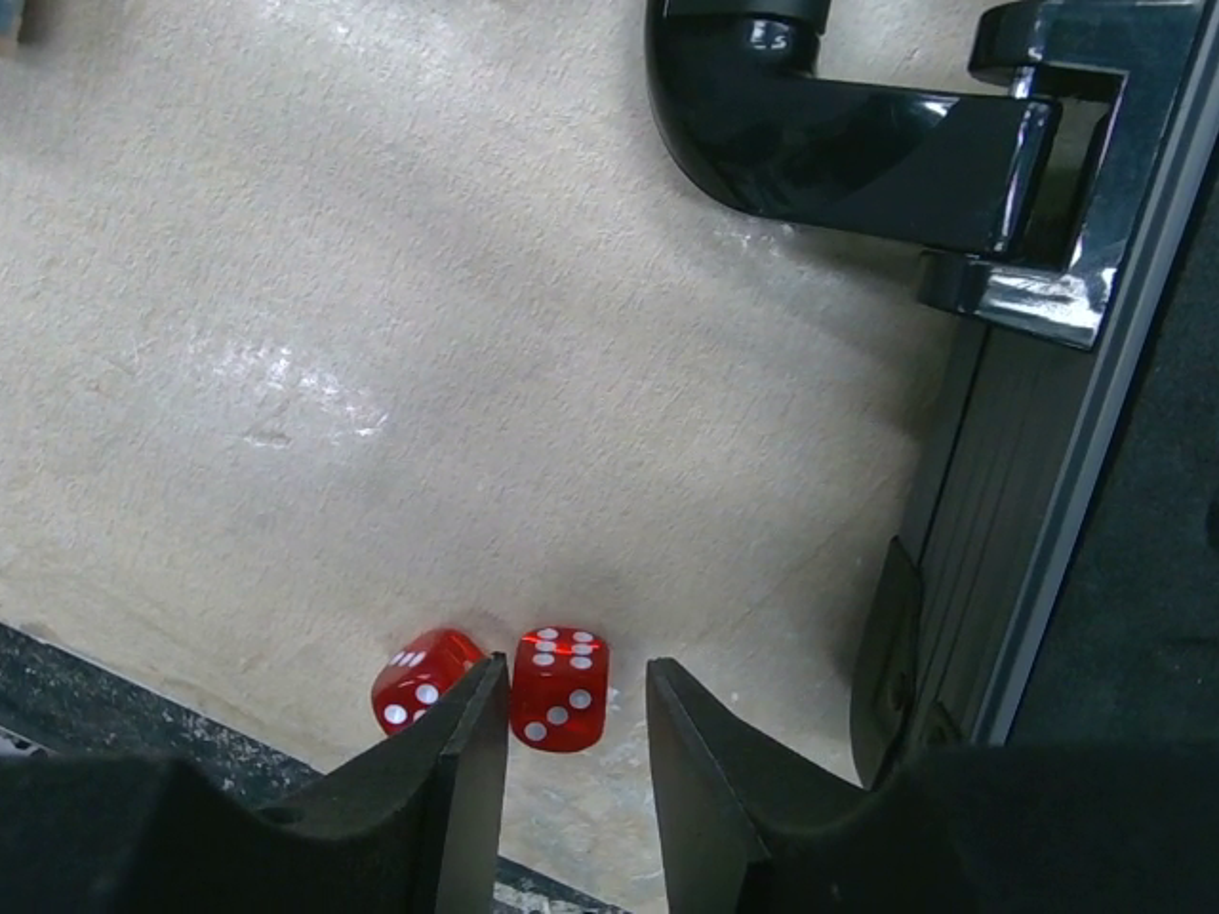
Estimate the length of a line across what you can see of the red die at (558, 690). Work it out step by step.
Physical size ~ 2.3 cm
Endpoints: (554, 751), (563, 628)
Size in the image = sqrt((563 - 554)**2 + (751 - 628)**2) = 123 px
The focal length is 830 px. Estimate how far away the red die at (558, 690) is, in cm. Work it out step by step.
Distance = focal length * physical size / size in the image = 830 * 2.3 / 123 = 15.5 cm
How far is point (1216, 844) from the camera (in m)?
0.032
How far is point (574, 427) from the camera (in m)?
0.151
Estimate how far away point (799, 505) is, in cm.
15.4
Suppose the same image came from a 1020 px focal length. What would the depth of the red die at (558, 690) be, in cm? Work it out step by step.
Distance = focal length * physical size / size in the image = 1020 * 2.3 / 123 = 19.1 cm
